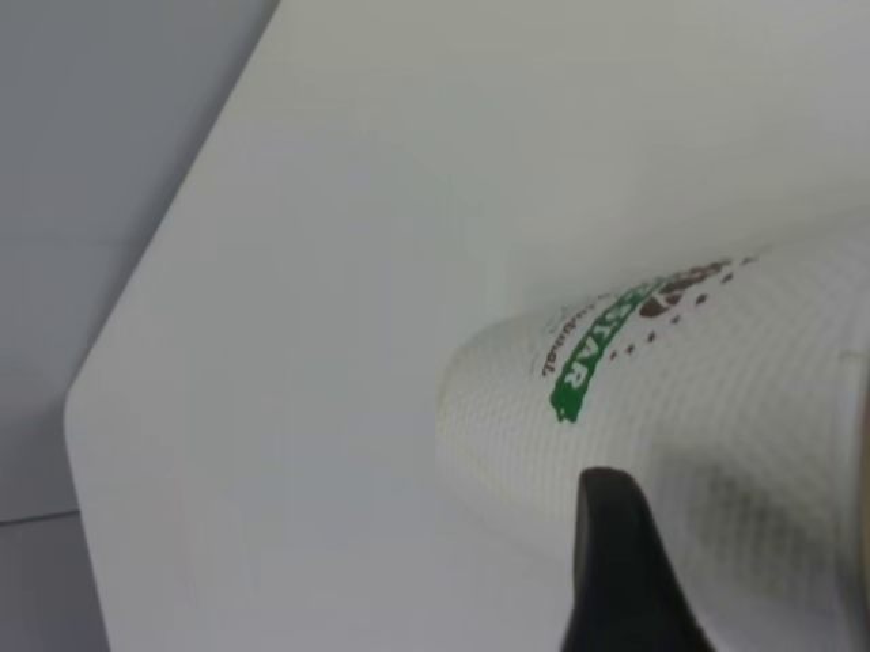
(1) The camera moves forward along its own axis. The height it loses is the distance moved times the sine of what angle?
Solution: 41 deg
